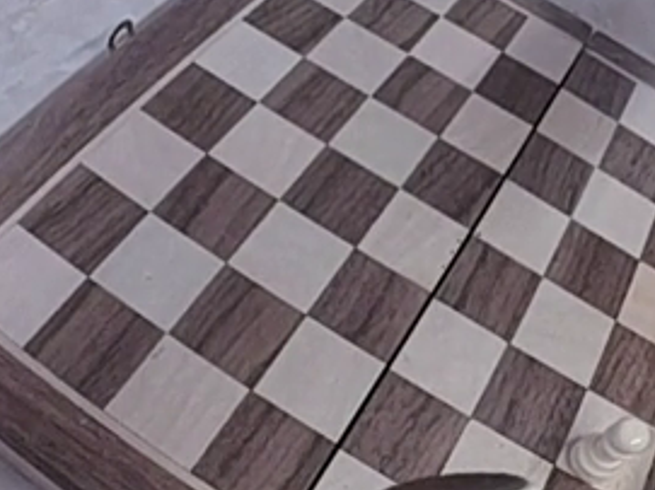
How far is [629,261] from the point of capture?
0.296 meters

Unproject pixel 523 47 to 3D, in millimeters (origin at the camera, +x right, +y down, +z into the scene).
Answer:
(82, -84, 348)

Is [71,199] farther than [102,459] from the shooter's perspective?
Yes

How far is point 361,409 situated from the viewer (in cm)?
24.6

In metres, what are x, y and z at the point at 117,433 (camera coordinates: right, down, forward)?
(-0.058, 0.052, 0.227)

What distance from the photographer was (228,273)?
0.262 metres

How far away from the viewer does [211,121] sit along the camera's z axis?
29.3cm

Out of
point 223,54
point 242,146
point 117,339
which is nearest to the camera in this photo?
point 117,339

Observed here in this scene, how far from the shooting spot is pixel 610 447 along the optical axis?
23.1 centimetres

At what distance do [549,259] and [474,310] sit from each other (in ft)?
0.123

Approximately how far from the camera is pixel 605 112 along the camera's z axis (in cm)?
33.7

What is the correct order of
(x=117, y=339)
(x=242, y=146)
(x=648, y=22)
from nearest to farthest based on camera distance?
(x=117, y=339), (x=242, y=146), (x=648, y=22)

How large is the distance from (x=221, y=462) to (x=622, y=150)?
0.202 m

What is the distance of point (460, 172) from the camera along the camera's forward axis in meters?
0.303

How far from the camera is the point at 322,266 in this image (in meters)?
0.269

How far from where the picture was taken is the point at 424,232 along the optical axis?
285 mm

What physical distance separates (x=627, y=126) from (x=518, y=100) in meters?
0.049

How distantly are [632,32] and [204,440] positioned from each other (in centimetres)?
31.4

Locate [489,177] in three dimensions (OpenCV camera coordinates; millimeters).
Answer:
(58, -24, 303)

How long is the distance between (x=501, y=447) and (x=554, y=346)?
0.042 meters

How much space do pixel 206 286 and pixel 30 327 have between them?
0.180 feet

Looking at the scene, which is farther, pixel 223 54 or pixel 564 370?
pixel 223 54
